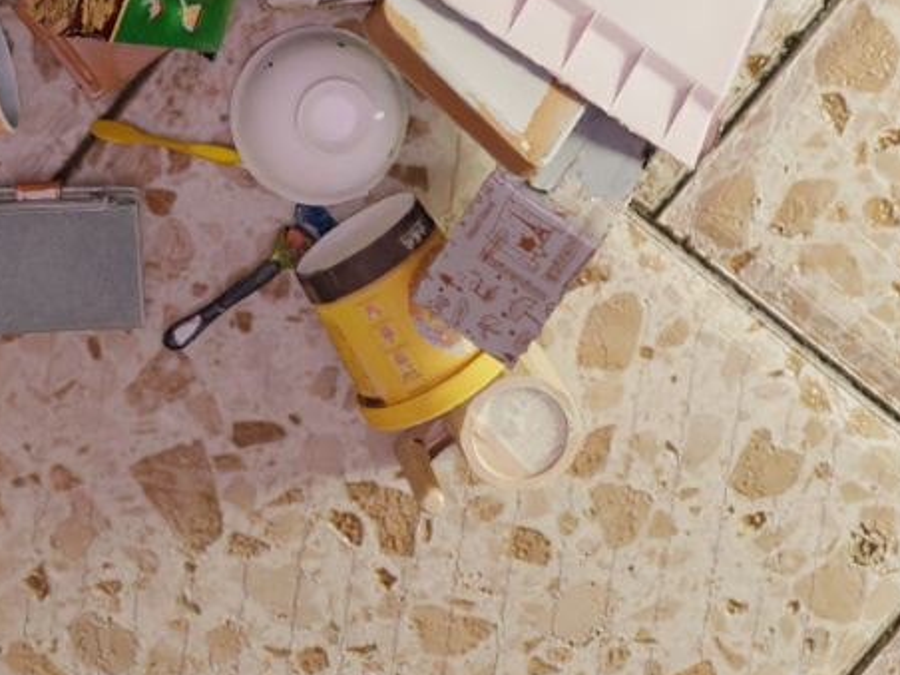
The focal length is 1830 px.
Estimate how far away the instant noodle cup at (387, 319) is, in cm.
117.6
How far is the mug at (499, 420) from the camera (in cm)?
120.2
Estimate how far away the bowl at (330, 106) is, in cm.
117.0
